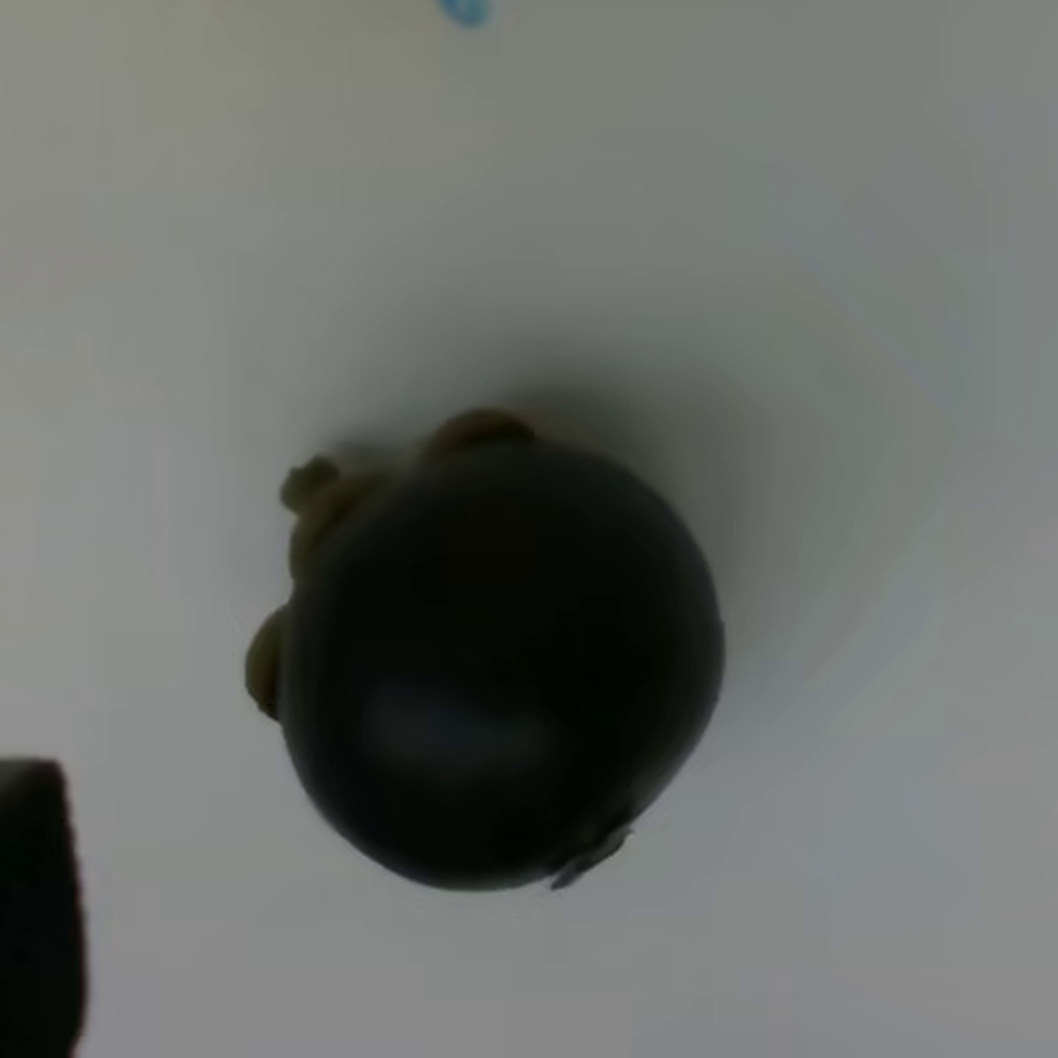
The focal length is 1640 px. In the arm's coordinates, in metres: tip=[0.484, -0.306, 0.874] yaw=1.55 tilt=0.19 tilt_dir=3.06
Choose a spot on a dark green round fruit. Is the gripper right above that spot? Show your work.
Dark green round fruit: at (503, 663)
Spot straight below the gripper: (620, 477)
Error right in the picture ≈ -0.016 m
Error up in the picture ≈ -0.019 m
Picture right, in the arm's axes = (cos(yaw), sin(yaw)) = (cos(1.55), sin(1.55)) = (0.021, 1.000)
Picture up, in the arm's axes = (-sin(yaw), cos(yaw)) = (-1.000, 0.021)
Move = error right * picture right + error up * picture up = -0.016 * (0.021, 1.000) + (-0.019) * (-1.000, 0.021) = (0.019, -0.016) m
Target = tip + move = (0.484, -0.306) + (0.019, -0.016) = (0.503, -0.322) m
Distance to move = sqrt(0.019^2 + (-0.016)^2) = 0.025 m
Lined up (within 0.02 m)? 0.025 >= 0.02, so no
